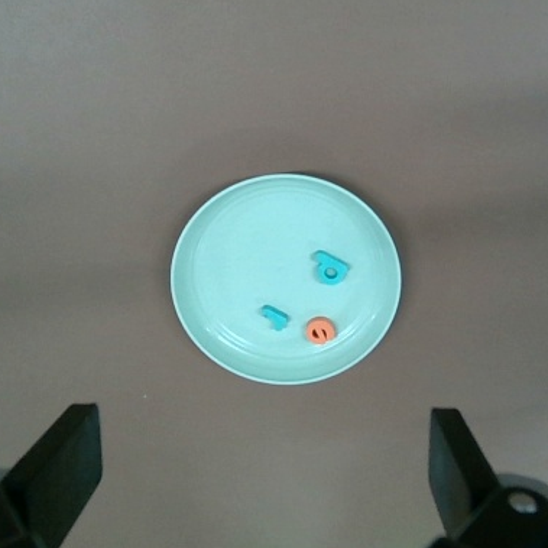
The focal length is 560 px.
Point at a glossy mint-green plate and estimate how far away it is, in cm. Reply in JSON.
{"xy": [247, 246], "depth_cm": 49.3}
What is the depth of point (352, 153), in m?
0.47
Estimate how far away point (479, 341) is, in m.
0.53
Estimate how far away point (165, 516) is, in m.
0.60
